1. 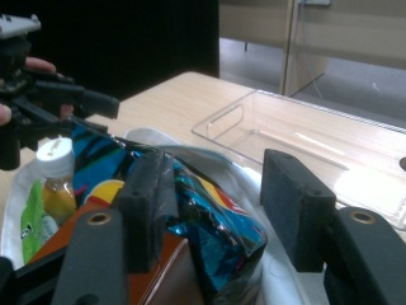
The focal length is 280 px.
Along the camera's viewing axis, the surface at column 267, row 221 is 19.6 centimetres out.
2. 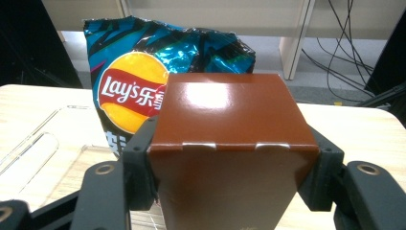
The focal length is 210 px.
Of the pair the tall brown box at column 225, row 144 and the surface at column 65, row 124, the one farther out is the surface at column 65, row 124.
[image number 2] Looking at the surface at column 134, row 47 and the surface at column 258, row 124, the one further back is the surface at column 134, row 47.
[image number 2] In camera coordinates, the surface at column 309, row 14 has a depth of 124.2 centimetres.
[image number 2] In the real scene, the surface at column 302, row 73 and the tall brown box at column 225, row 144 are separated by 179.5 centimetres, point to point.
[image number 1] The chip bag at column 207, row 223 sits 11.9 centimetres from the camera.
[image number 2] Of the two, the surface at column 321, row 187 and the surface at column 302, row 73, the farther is the surface at column 302, row 73.
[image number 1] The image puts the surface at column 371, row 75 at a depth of 208.8 centimetres.
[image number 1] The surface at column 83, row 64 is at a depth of 129.8 centimetres.
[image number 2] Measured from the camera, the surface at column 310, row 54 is 180.8 centimetres away.
